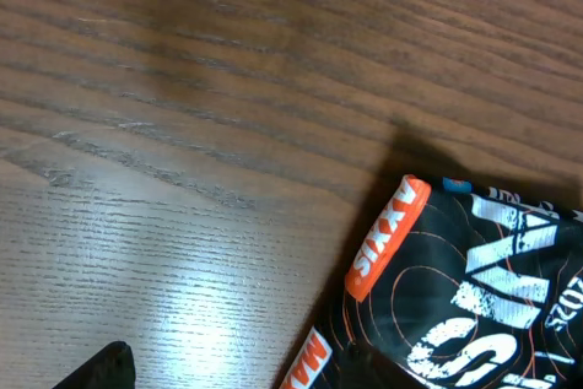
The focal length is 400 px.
Prompt: Which way, and how far, should the hand shift sideways to be centered on the orange tag at column 392, row 226?
A: right 2.7 inches B: left 2.7 inches
Response: A

Prompt: fingertips to the orange tag at column 392, row 226, forward component along the gripper's pointing direction only?
A: 7.3 inches B: 1.6 inches C: 15.9 inches D: 3.4 inches
Response: D

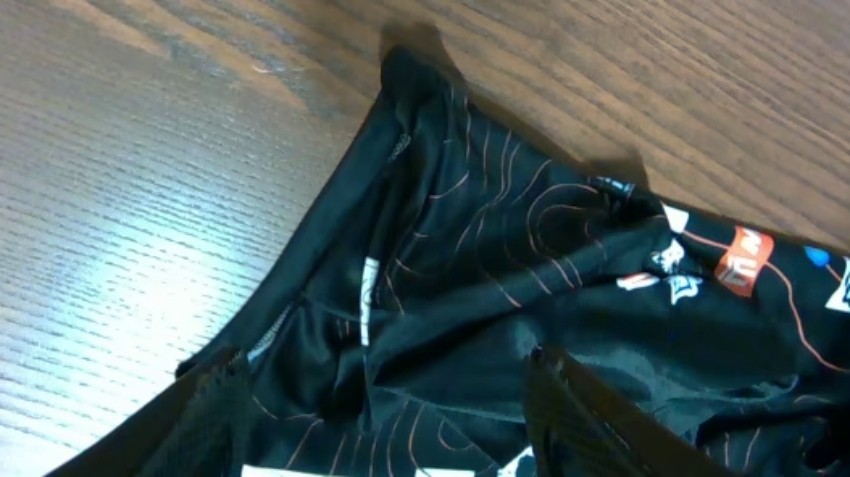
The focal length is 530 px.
Prompt: Which way, and how far, should the hand shift sideways to be centered on the orange tag?
A: left 7.5 inches B: right 7.5 inches
Response: B

Prompt: fingertips to the orange tag, forward component along the gripper's pointing direction only?
A: 12.4 inches B: 6.4 inches
Response: B

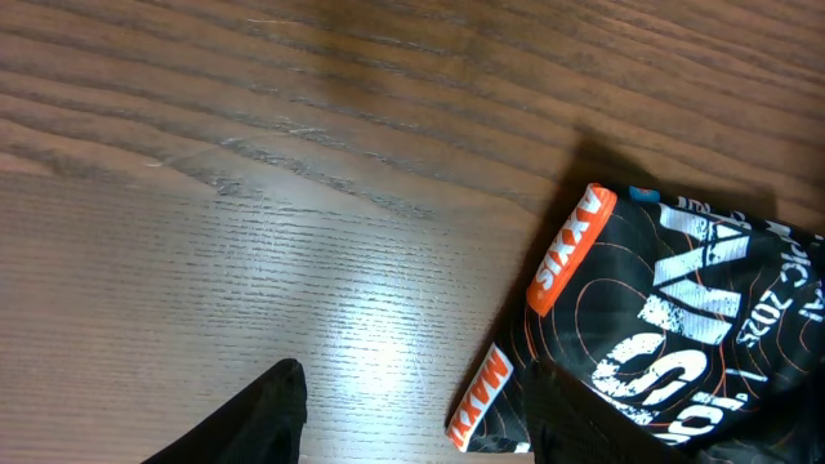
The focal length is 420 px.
Prompt: Which way, and how far, should the hand shift sideways to be centered on the orange tag at column 585, row 223?
A: right 2.8 inches B: left 2.8 inches
Response: A

Prompt: fingertips to the orange tag at column 585, row 223, forward component along the gripper's pointing direction only?
A: 1.2 inches B: 3.4 inches C: 2.4 inches D: 1.7 inches
Response: B

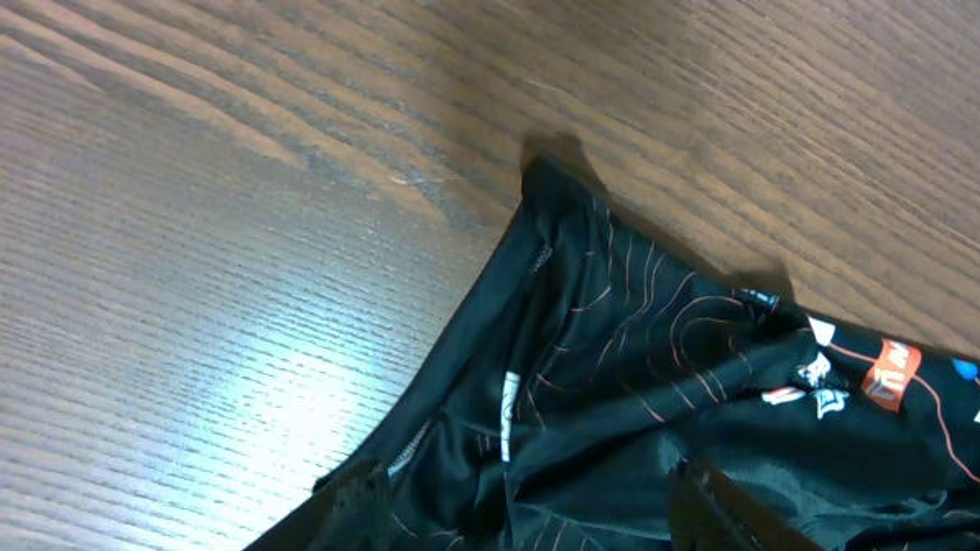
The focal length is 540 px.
Prompt: Which way, and how far, should the hand shift sideways to be centered on the white label at column 510, row 393? Report lengths in inches.
Response: left 0.3 inches

Prompt: fingertips to the orange tag, forward component along the gripper's pointing direction only?
A: 11.7 inches B: 21.1 inches C: 6.5 inches D: 3.6 inches
Response: C

